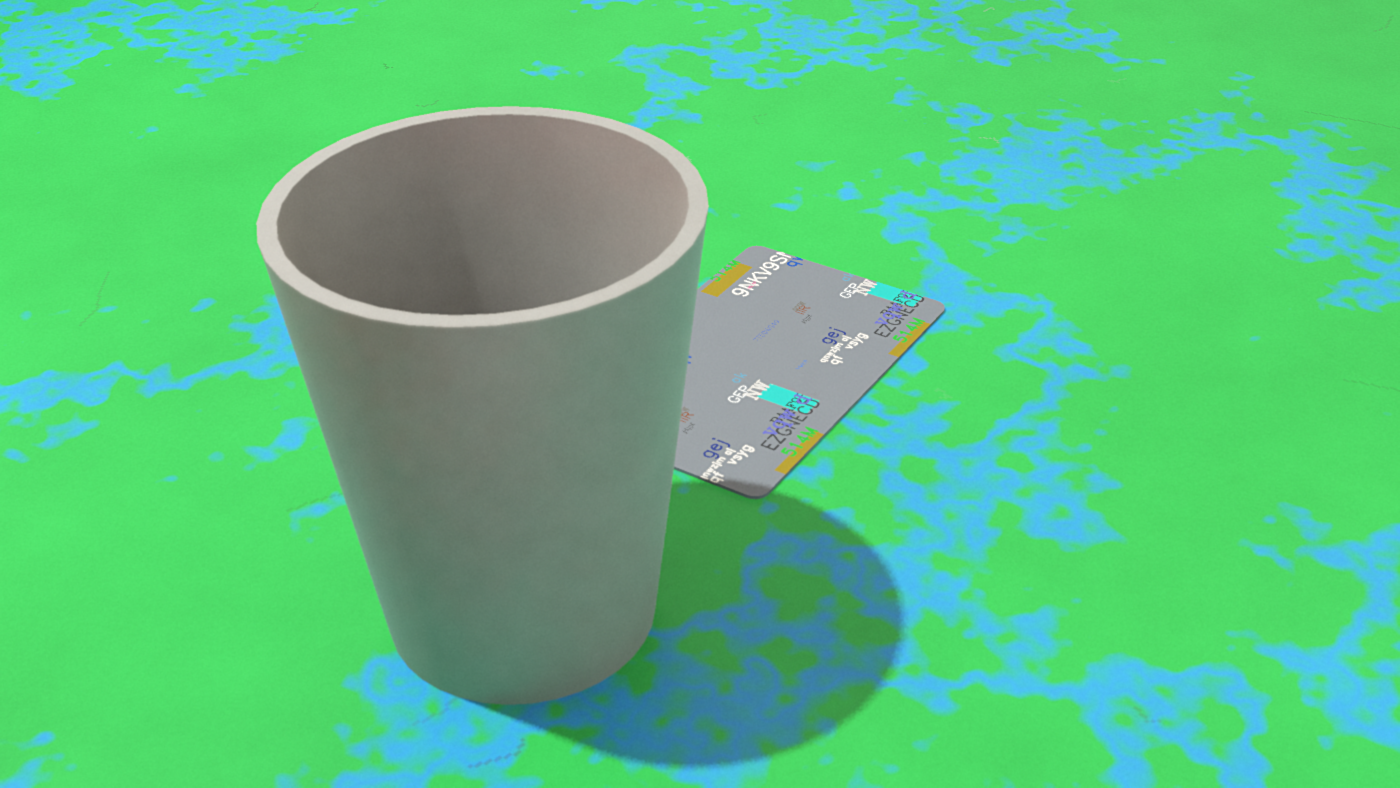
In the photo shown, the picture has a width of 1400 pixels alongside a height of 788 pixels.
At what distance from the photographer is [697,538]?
1.081ft

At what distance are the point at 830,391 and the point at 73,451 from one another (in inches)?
6.34

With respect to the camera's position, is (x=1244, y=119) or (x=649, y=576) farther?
(x=1244, y=119)

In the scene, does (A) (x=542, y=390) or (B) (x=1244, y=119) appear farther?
(B) (x=1244, y=119)

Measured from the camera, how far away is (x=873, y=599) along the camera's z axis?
0.315 m

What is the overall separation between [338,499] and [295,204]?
0.087 m

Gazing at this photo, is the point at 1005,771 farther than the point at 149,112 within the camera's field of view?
No

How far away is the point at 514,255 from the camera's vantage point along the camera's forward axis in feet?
0.993

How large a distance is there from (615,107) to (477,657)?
238 millimetres

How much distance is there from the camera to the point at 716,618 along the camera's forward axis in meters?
0.311

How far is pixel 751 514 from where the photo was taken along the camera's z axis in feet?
1.100

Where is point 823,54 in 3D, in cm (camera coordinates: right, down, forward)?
(3.8, -10.3, 51.4)

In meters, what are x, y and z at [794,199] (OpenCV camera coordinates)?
(0.025, -0.051, 0.440)

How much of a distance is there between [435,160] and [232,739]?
4.13 inches

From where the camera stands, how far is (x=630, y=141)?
0.930ft

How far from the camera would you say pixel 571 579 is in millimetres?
276

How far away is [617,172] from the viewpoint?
288mm

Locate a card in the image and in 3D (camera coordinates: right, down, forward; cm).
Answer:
(784,363), at (1.9, -0.7, 37.7)
